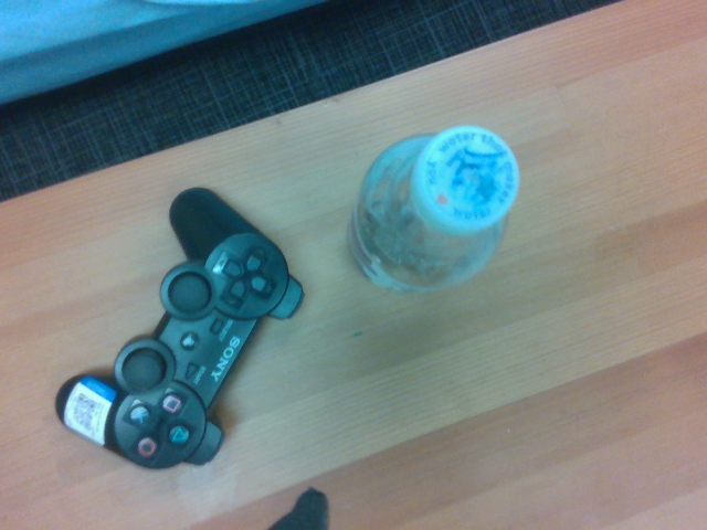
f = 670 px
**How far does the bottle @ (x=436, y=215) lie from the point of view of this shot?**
22.1 cm.

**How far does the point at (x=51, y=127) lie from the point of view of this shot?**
90.3 cm.

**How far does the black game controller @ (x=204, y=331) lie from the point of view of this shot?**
36.9 cm.

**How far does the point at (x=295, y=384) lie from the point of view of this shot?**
40.7 cm.

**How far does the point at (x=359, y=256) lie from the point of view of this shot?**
35.7 cm.

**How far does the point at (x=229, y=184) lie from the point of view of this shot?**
41.7 cm.

